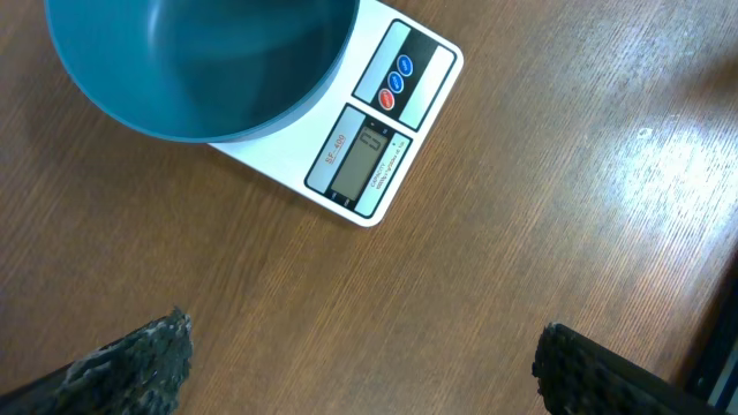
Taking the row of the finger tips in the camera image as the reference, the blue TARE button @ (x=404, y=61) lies above it.
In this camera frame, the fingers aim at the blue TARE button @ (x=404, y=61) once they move up.
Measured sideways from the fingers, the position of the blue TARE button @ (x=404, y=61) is 26 millimeters right.
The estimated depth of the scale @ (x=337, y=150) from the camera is 272 millimeters.
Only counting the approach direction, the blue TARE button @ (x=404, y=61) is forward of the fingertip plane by 226 millimeters.
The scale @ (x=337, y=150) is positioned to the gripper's left.
